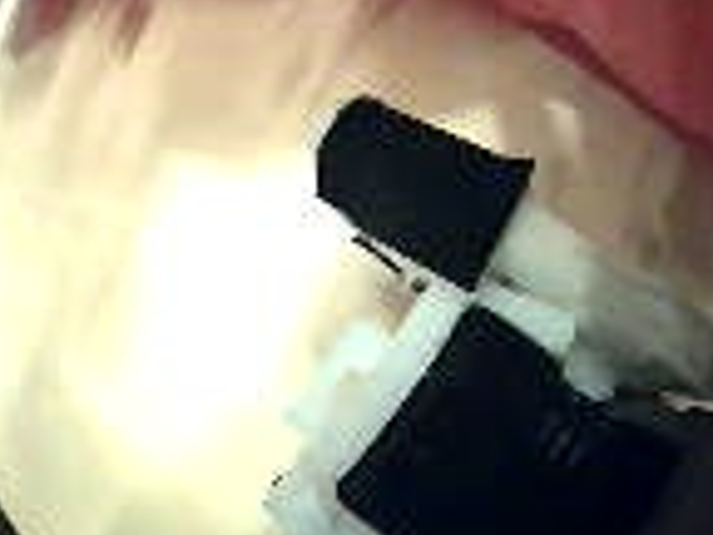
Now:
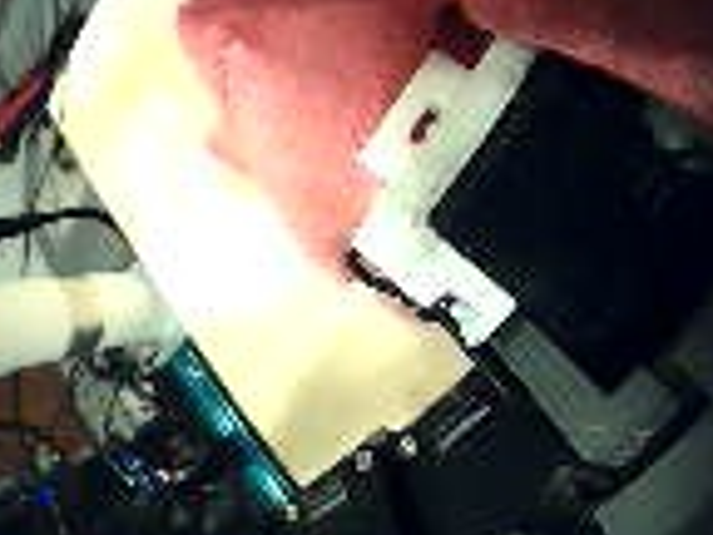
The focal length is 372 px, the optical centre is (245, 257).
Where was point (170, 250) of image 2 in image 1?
out of view
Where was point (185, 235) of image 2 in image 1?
out of view
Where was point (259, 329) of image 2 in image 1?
[18, 450]
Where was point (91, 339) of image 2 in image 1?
out of view
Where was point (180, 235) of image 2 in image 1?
out of view
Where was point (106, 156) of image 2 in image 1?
out of view
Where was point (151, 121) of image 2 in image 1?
out of view
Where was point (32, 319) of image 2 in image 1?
out of view
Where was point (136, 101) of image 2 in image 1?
out of view
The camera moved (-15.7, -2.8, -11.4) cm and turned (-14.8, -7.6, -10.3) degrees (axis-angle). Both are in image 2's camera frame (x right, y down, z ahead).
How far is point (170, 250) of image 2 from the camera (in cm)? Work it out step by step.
Match in image 1: out of view, so can't triangulate
Depth ≈ 44.2 cm
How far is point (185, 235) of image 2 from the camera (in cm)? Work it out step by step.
Match in image 1: out of view, so can't triangulate
Depth ≈ 42.6 cm
